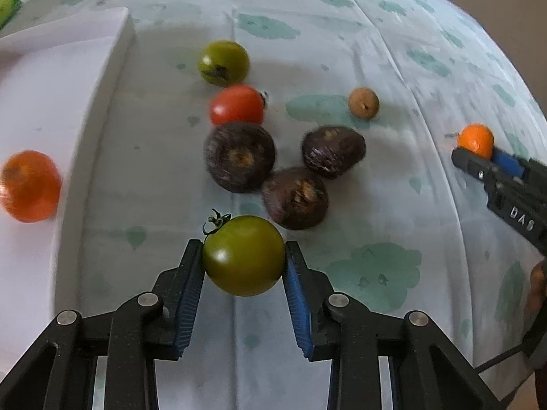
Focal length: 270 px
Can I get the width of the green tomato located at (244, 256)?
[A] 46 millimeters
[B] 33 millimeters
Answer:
B
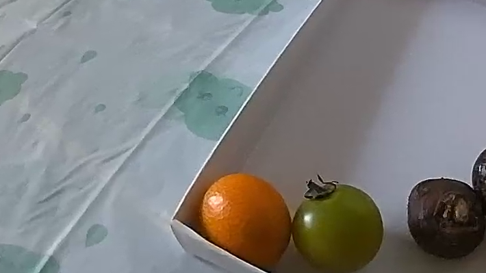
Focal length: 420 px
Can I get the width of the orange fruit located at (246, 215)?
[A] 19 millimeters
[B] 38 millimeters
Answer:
B
